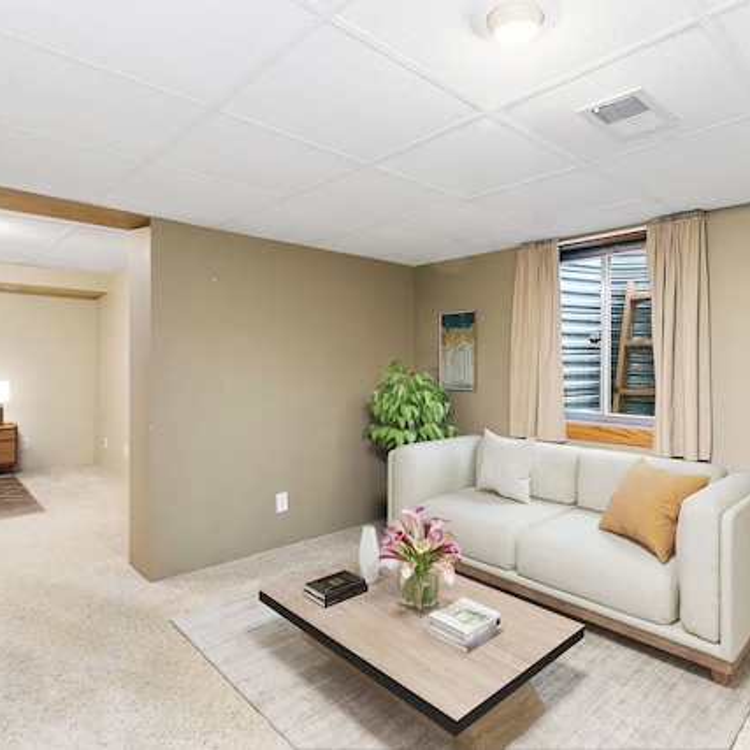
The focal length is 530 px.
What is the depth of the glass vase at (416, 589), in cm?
220.7
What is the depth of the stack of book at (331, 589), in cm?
237.3
